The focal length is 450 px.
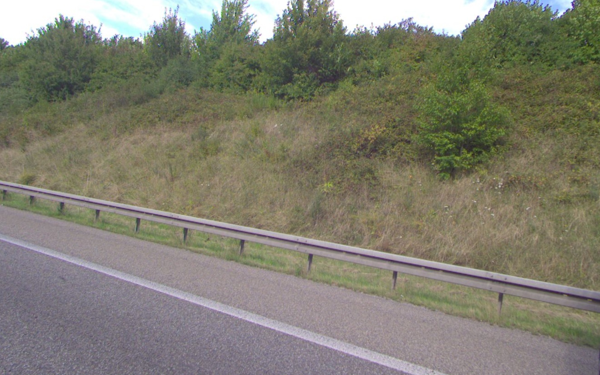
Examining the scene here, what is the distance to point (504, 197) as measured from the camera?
43.9ft

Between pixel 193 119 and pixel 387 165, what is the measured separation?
1411 centimetres

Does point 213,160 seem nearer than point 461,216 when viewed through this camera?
No

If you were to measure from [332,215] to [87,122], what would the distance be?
23.7 meters

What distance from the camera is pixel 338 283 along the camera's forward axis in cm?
891

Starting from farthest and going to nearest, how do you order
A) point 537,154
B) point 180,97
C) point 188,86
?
point 188,86 > point 180,97 > point 537,154

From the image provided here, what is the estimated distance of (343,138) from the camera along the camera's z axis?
1855 centimetres

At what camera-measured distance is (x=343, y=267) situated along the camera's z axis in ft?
38.9

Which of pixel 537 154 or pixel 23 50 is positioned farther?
pixel 23 50

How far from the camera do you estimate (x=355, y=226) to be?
528 inches

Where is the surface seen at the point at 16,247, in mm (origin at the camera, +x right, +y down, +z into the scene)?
(-5059, 1045, 8387)

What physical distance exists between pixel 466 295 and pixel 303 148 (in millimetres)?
11541

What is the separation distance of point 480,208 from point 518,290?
6.28 meters

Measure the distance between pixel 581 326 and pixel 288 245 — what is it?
19.7ft

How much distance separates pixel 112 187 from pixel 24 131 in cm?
1459

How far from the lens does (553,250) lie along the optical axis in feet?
35.9

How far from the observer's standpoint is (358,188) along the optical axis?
1533 cm

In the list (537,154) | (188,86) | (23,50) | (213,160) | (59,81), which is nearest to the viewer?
(537,154)

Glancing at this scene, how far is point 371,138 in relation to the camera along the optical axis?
1754 cm

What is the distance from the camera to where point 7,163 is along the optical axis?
2653 cm

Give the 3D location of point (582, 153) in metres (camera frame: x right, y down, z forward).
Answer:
(9.25, -1.09, 14.18)

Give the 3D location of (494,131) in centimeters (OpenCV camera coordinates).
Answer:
(650, -180, 1468)

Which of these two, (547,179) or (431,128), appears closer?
(547,179)
